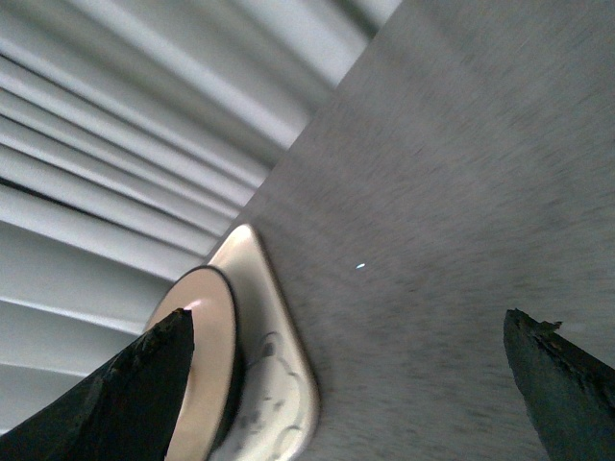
Along the optical axis, what's the offset from the point at <371, 295> to the point at <68, 90>? Answer in meters. Round it. -> The point at <68, 90> is 0.11m farther back.
Find the distance between the point at <267, 348> and the point at <371, 295>. Answer in meters. Round it. -> About 0.11m, straight-line.
Relative to the camera, is the point at <570, 49> nearer than the point at <267, 348>? (yes/no) -> Yes.
0.8m — is the point at <62, 141> closer than that to the camera? (yes/no) -> Yes.
Straight-line distance, the point at <255, 69> to the point at <68, 90>? Answer in meters. Round it. -> I'd say 0.20m.
So how far away from us is the point at <297, 80> in this picture? Answer in meters. Round it. -> 0.46m, roughly.
